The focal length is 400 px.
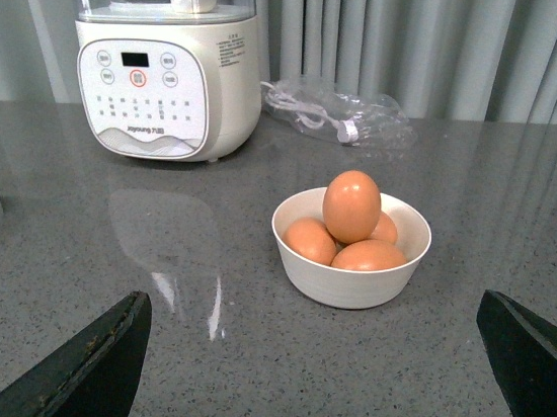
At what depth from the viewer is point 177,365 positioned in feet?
0.822

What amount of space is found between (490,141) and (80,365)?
0.654 meters

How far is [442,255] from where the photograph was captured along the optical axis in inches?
13.93

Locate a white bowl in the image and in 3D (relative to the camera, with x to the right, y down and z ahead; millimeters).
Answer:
(339,286), at (41, 53, 271)

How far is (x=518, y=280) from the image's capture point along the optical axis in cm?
32.6

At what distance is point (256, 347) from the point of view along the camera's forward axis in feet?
0.866

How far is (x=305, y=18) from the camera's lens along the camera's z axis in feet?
2.090

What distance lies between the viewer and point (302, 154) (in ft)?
1.791

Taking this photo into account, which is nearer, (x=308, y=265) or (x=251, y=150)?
(x=308, y=265)

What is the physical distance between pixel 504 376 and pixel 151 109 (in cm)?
42.9

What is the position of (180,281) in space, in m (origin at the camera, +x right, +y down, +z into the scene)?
(-0.077, 0.058, 0.318)

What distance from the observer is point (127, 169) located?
0.494 m

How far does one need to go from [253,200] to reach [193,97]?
12.8 centimetres

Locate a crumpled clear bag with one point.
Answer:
(339, 116)

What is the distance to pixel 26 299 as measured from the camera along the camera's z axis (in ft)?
0.979

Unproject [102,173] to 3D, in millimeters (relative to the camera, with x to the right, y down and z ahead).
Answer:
(-213, -42, 484)

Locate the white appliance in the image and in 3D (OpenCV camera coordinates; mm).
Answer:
(167, 77), at (-117, -139, 425)

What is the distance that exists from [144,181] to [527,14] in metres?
0.617

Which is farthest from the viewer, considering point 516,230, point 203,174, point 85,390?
point 203,174

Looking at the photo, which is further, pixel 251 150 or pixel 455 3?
pixel 455 3
